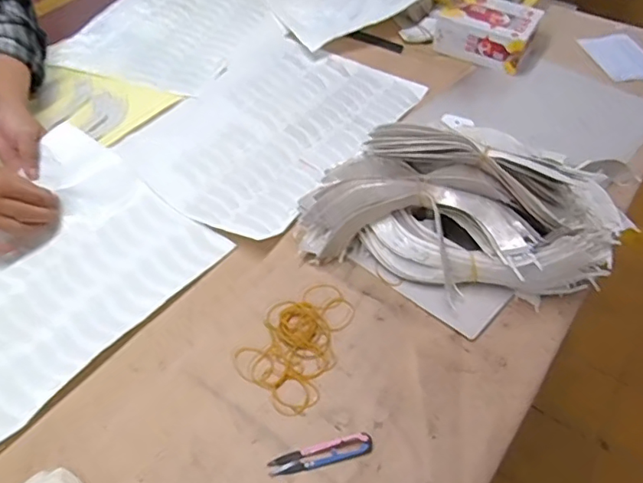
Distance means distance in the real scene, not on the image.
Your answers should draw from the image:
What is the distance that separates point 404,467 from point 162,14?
924 mm

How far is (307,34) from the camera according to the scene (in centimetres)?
99.4

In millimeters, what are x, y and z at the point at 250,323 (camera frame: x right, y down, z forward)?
(-80, 93, 609)

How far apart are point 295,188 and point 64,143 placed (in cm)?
31.1

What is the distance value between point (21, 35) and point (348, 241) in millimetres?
562

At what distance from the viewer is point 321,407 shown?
539 mm

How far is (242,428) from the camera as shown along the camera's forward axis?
0.523 meters

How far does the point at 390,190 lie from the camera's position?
2.038 ft

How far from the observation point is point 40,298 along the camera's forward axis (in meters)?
0.618

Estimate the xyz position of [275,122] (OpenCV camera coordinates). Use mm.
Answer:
(-70, -182, 837)

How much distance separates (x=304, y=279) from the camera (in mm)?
642

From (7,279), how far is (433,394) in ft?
1.659

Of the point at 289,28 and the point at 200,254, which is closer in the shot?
the point at 200,254

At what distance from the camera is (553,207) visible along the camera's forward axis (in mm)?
635

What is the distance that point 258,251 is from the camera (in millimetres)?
665

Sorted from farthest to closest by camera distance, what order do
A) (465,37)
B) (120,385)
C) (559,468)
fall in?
(559,468) → (465,37) → (120,385)

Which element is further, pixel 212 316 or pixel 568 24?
pixel 568 24

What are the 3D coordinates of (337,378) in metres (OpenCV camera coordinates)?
(0.017, 0.145, 0.563)

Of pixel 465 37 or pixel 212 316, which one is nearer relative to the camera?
pixel 212 316

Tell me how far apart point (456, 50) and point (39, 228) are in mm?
720

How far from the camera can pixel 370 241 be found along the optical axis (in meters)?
0.654

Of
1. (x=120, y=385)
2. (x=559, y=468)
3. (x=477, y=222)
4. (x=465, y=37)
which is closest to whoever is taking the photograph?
(x=120, y=385)

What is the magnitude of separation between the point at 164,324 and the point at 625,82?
2.744 ft
